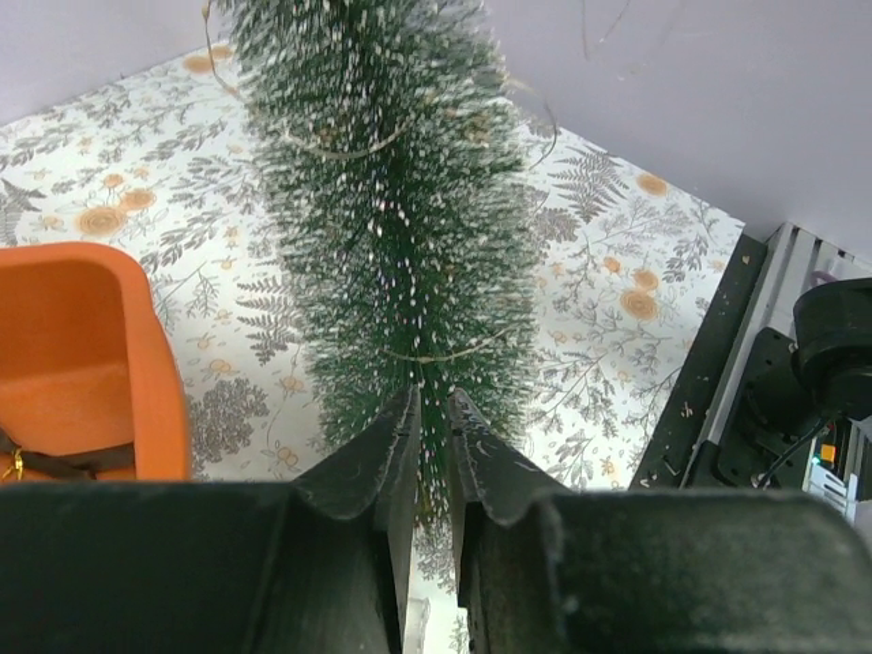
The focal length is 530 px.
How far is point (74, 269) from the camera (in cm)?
34.0
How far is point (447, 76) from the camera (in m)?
0.175
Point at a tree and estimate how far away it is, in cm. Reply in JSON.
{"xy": [391, 160], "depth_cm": 18.7}
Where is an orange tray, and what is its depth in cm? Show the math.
Pixel: (89, 374)
Endpoints: (95, 244), (95, 448)
Apparent span = 448 - 244 = 204 px
Actual span ≈ 14.2 cm
Distance from the camera = focal length × actual span / apparent span = 530 × 14.2 / 204 = 36.9 cm
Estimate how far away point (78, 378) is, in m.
0.392
